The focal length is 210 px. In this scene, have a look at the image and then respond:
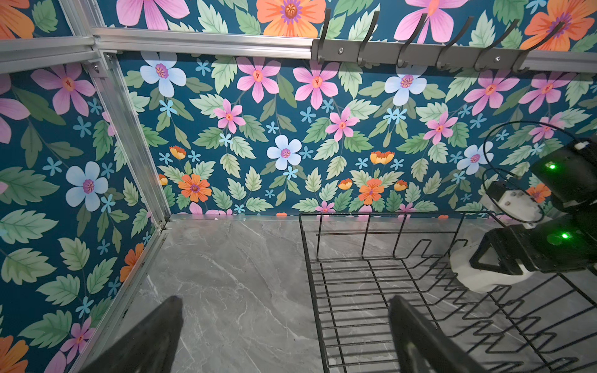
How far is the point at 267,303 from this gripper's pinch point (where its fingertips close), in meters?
0.36

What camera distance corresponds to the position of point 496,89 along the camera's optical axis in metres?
0.45

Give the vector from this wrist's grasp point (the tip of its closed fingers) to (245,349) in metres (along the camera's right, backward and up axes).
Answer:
(-0.069, -0.261, -0.205)

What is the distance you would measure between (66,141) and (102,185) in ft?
0.34

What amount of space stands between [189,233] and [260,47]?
440 millimetres

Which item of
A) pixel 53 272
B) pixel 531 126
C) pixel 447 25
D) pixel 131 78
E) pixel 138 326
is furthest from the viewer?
pixel 531 126

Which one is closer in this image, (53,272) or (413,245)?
(53,272)

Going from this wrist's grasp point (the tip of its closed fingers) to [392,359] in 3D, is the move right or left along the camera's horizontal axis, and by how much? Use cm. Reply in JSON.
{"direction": "right", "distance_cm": 17.9}

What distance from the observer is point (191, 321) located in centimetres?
38.5

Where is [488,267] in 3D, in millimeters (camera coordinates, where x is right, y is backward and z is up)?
(337, -347, -122)

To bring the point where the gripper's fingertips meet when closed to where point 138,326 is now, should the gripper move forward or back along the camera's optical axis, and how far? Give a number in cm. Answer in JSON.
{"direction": "back", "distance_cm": 1.9}

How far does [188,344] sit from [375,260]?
420mm

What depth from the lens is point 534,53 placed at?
38.4cm

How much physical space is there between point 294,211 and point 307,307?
26.7 cm

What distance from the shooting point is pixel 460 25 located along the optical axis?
1.262 ft

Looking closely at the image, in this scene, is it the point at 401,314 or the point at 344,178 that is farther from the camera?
the point at 344,178

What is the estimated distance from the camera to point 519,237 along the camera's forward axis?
1.037 feet

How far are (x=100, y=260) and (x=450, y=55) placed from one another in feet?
2.54

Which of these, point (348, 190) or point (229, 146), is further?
point (348, 190)

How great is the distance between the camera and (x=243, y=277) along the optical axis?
0.46m

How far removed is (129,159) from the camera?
1.609 ft

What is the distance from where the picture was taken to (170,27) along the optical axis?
37.9 centimetres

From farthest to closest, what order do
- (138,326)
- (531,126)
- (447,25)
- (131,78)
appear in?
(531,126) → (131,78) → (447,25) → (138,326)

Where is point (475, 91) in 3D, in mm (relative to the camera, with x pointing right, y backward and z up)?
(413, -455, 199)

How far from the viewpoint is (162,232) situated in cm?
55.8

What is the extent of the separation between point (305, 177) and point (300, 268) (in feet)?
0.72

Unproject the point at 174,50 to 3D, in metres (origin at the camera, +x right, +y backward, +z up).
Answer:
(-0.201, -0.375, 0.233)
